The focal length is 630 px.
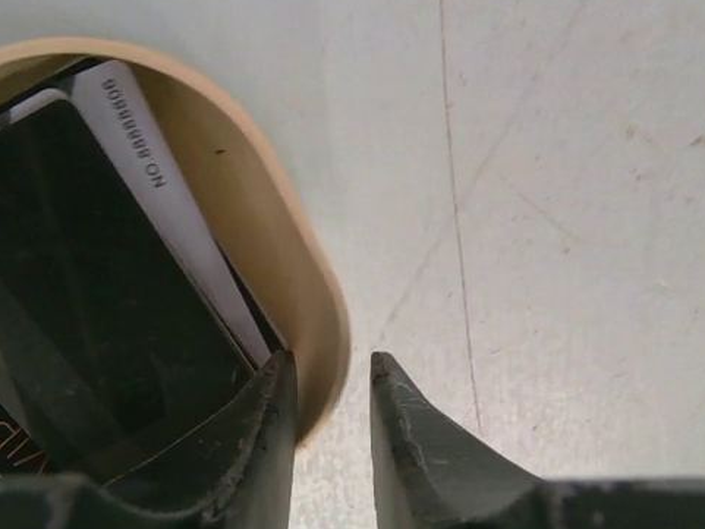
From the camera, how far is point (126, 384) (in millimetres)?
142

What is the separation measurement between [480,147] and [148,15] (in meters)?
0.088

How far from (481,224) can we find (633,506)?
0.149m

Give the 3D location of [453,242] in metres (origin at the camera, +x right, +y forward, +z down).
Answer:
(0.028, 0.178, -0.006)

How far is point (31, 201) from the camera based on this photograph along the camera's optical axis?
0.128 metres

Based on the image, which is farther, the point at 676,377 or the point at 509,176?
the point at 676,377

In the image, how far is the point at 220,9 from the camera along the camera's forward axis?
0.145 metres

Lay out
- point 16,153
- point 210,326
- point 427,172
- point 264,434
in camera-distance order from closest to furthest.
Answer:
1. point 264,434
2. point 16,153
3. point 210,326
4. point 427,172

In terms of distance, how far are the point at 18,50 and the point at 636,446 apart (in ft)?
0.733

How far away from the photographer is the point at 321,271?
164mm

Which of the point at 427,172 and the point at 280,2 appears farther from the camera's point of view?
the point at 427,172

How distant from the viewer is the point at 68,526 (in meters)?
0.031

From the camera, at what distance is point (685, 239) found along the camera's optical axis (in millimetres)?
196

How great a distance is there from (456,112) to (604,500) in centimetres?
14.3

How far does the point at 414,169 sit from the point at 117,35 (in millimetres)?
78

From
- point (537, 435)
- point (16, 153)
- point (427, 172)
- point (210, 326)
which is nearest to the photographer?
point (16, 153)

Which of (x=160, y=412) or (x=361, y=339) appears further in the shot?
(x=361, y=339)

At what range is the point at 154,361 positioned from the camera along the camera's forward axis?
5.62 inches

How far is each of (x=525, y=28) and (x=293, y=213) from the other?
7.5 centimetres

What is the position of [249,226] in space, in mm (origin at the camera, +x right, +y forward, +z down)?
(-25, 155, -9)

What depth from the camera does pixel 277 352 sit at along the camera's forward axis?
14.3cm

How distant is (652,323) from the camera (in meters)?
0.205

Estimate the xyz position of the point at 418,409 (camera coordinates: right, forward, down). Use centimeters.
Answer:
(1.1, 10.3, 2.4)
